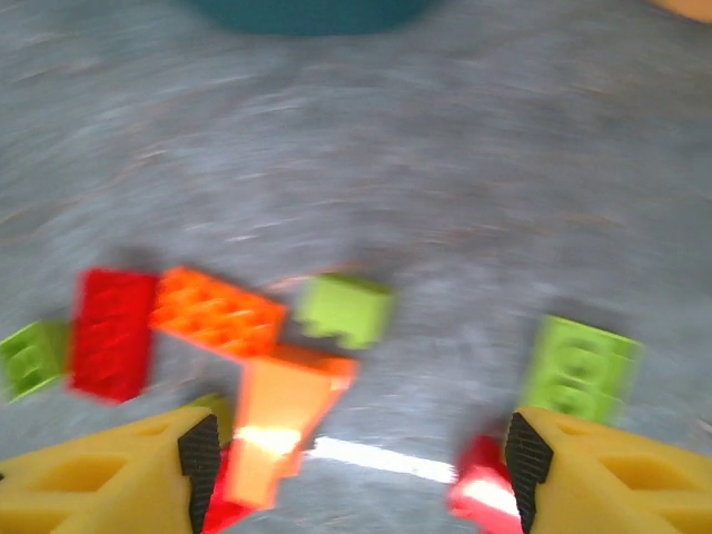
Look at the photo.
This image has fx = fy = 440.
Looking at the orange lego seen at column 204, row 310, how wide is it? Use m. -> about 0.033 m
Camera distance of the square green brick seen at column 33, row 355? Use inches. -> about 8.9 in
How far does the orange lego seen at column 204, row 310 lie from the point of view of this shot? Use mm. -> about 213 mm
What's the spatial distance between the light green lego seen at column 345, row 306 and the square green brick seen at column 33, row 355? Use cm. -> about 17.7 cm
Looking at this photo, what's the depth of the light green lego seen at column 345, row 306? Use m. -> about 0.173 m
